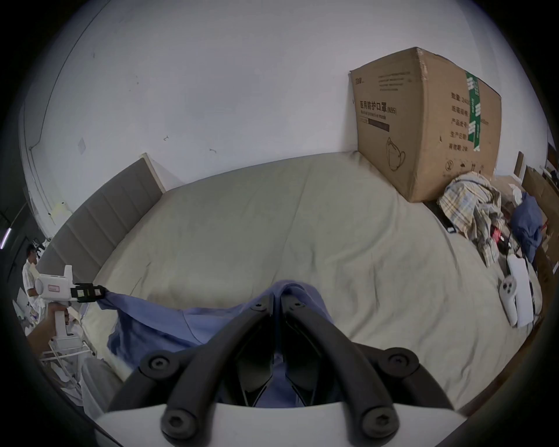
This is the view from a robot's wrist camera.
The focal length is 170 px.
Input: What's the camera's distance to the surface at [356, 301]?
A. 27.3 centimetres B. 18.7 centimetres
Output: A.
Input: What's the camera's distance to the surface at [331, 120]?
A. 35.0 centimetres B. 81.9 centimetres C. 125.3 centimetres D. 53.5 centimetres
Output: B.
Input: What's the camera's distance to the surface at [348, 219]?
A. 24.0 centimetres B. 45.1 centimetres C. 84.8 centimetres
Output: B.
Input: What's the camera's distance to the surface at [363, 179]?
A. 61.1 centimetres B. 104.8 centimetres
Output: A.
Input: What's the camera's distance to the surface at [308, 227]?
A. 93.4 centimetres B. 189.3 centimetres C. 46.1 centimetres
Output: C.
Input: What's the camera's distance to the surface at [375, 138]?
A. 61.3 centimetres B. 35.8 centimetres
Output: A.
